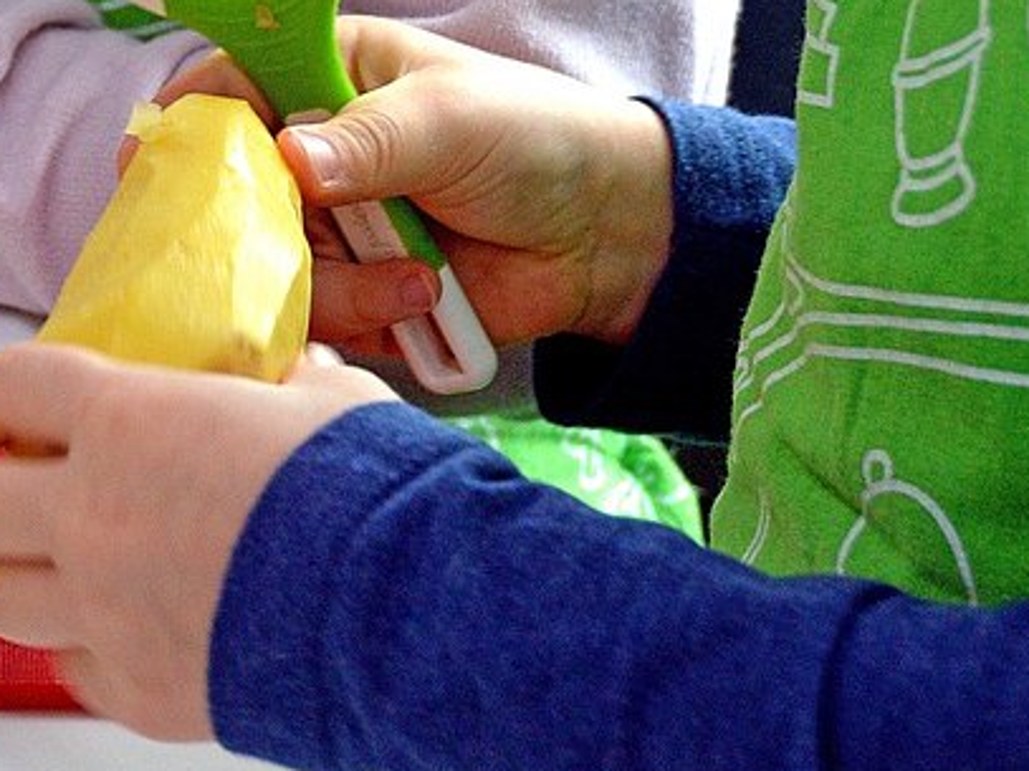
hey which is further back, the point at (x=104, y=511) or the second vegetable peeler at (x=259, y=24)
the second vegetable peeler at (x=259, y=24)
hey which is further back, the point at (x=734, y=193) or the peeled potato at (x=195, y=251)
the point at (x=734, y=193)
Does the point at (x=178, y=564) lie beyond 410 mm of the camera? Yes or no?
yes
